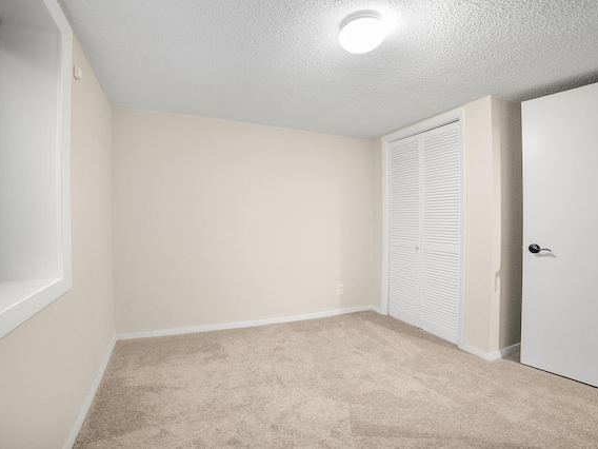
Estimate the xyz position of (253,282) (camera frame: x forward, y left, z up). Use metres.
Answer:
(3.15, 0.53, -0.67)

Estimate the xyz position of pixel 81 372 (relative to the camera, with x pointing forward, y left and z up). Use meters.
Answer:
(1.60, 1.31, -0.89)

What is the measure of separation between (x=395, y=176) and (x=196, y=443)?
3.23 metres

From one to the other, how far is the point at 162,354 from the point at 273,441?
1389mm

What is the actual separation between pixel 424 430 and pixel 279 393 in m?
0.90

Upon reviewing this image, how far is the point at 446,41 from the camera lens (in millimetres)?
1732

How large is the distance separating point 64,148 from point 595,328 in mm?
3560

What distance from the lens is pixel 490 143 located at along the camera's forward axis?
2.50 meters

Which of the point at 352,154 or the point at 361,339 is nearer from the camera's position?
the point at 361,339

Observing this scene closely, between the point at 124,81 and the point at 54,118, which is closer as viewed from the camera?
the point at 54,118

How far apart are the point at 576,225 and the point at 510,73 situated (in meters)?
1.22

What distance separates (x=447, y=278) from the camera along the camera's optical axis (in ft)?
9.54

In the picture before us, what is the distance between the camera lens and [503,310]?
2.59 meters

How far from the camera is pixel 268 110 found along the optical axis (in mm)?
2729

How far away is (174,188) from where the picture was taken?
280 cm

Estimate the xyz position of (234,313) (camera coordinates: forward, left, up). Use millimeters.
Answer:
(3058, 731, -990)

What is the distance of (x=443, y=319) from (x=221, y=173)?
279 cm

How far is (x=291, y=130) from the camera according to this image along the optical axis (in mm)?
3329

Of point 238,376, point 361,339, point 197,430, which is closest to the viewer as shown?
point 197,430

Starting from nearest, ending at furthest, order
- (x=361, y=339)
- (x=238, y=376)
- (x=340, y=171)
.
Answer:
(x=238, y=376) → (x=361, y=339) → (x=340, y=171)

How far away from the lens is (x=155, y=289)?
2750mm

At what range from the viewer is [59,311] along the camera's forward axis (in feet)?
4.33

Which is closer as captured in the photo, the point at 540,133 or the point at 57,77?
the point at 57,77
